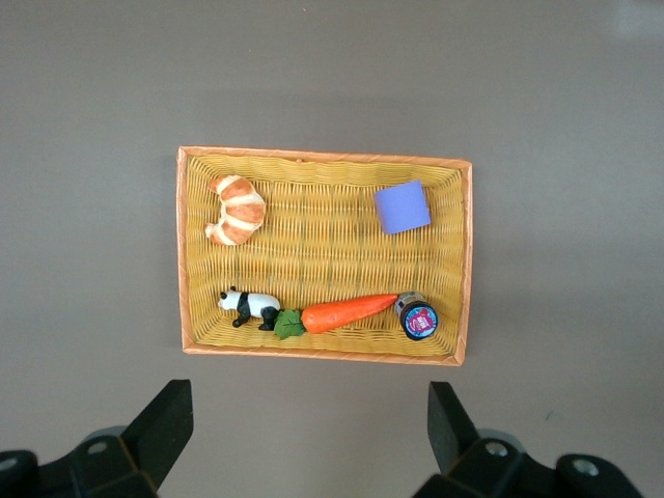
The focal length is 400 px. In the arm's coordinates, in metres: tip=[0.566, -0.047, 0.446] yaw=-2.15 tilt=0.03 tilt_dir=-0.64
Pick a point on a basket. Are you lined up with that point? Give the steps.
Basket: pixel (322, 249)
Going straight down, the gripper lands at: (328, 277)
Offset right in the image ≈ -0.009 m
Offset up in the image ≈ 0.043 m
Image right, in the arm's axes = (cos(yaw), sin(yaw)) = (cos(-2.15), sin(-2.15)) = (-0.547, -0.837)
Image up, in the arm's axes = (-sin(yaw), cos(yaw)) = (0.837, -0.547)
Move = offset right · image right + offset up · image up = -0.009 · (-0.547, -0.837) + 0.043 · (0.837, -0.547) = (0.041, -0.016) m
Target = tip + move = (0.566, -0.047) + (0.041, -0.016) = (0.607, -0.063) m
Distance to move = √(0.041² + (-0.016)²) = 0.044 m
Lined up (within 0.02 m)? 0.044 ≥ 0.02, so no
